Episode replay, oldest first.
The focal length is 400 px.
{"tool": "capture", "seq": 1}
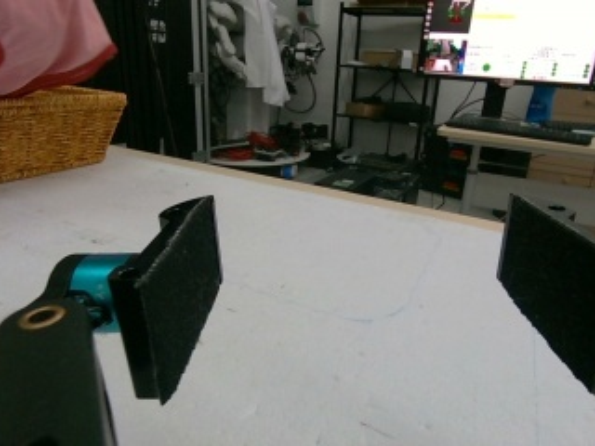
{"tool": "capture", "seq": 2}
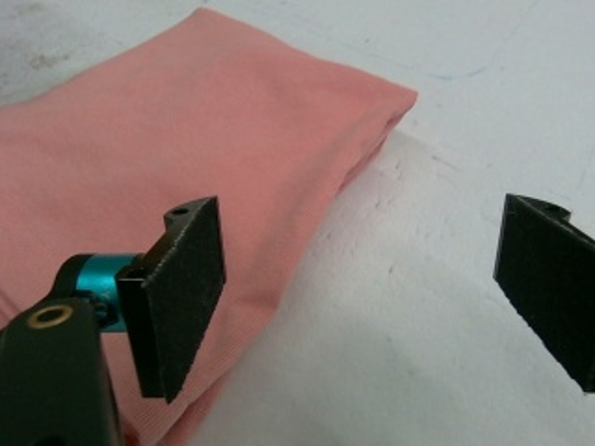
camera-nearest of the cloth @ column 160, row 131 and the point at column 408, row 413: the point at column 408, row 413
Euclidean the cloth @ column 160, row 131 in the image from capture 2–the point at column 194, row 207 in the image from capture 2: 0.113 m
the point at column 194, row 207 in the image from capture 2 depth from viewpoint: 0.094 m
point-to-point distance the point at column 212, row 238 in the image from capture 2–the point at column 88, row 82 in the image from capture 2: 0.168 m
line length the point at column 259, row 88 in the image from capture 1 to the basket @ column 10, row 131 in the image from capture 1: 2.322 m
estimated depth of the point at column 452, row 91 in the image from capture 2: 0.228 m
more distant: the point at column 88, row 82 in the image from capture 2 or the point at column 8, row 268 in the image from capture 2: the point at column 88, row 82 in the image from capture 2
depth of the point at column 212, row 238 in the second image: 0.099 m
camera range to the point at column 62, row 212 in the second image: 0.168 m
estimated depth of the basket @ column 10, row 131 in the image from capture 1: 0.425 m
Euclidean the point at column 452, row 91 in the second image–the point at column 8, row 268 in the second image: 0.227 m
